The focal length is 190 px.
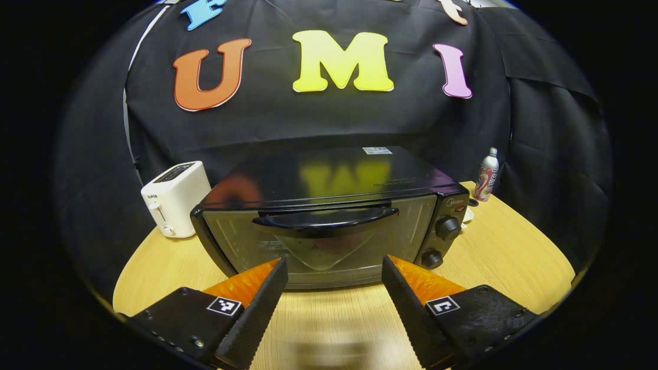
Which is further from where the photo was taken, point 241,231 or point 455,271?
point 455,271

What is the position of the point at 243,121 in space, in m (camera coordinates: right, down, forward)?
(-0.262, -0.215, 0.505)

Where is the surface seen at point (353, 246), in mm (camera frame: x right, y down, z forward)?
(26, 75, 191)

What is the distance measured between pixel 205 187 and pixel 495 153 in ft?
2.69

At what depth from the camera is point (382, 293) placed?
22.8 centimetres

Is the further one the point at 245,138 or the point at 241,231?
the point at 245,138

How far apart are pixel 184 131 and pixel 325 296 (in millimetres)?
661

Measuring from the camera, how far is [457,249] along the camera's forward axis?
28.1 cm

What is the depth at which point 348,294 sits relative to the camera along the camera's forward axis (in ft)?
0.76

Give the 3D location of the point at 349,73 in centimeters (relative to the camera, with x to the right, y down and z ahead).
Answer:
(5.8, -39.0, 49.0)

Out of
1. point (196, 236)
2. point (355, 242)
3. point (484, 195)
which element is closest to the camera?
point (355, 242)

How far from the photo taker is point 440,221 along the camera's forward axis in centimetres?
18.1

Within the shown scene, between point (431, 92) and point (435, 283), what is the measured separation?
67.9 cm

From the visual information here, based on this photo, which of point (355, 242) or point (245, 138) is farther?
point (245, 138)

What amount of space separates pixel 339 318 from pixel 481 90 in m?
0.95

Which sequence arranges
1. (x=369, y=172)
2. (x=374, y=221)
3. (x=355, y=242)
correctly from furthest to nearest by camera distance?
(x=369, y=172) > (x=355, y=242) > (x=374, y=221)

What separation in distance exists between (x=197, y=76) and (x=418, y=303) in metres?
0.76

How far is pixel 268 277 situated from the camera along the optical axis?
10.7 centimetres

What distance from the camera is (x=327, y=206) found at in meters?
0.16

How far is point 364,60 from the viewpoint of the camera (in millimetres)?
477

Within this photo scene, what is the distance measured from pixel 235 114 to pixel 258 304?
577mm

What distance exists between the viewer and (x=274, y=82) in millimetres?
474

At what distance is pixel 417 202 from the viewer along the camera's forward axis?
169mm
